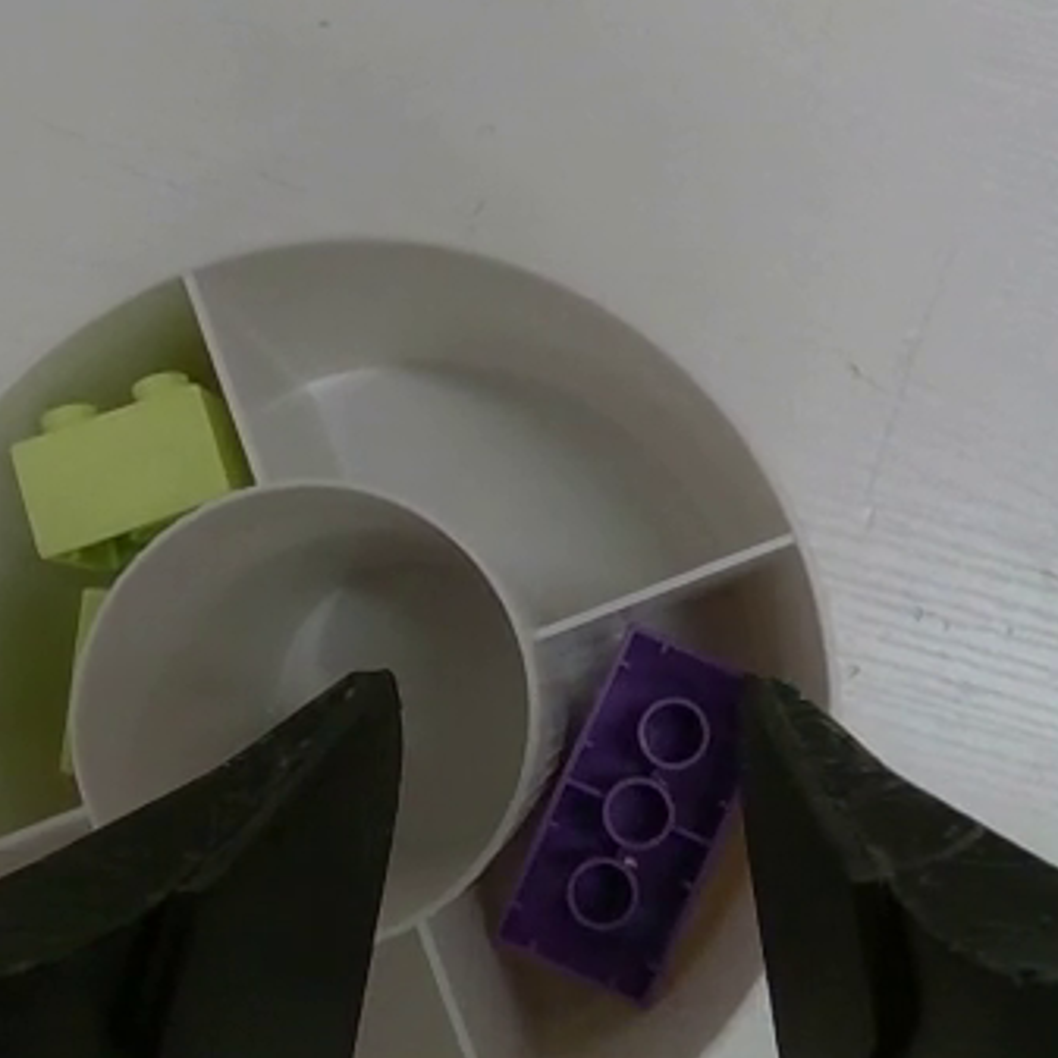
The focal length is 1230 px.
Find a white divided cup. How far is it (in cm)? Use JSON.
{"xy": [394, 604], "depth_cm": 25.2}
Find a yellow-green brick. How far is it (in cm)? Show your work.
Pixel: (108, 478)
Opposite edges: (26, 507), (234, 438)
Size in pixels = sqrt((234 - 26)^2 + (507 - 438)^2) = 219 px
Physical size ≈ 3.4 cm
Depth = focal length * physical size / size in pixels = 1230 * 3.4 / 219 = 19.1 cm
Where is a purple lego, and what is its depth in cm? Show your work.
Pixel: (645, 798)
Opposite edges: (568, 969), (708, 660)
Size in pixels = sqrt((708 - 568)^2 + (969 - 660)^2) = 339 px
Physical size ≈ 6.2 cm
Depth = focal length * physical size / size in pixels = 1230 * 6.2 / 339 = 22.5 cm
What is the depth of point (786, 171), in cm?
29.1
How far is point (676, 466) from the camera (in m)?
0.204
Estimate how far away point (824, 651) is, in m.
0.184
